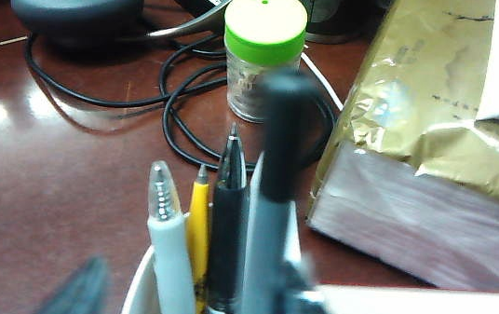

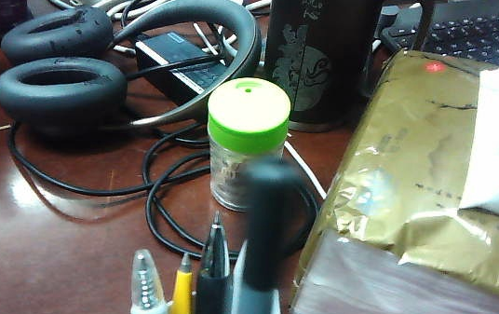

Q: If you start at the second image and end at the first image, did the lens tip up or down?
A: down
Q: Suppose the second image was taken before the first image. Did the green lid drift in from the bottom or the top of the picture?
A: the bottom
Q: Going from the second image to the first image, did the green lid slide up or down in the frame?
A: up
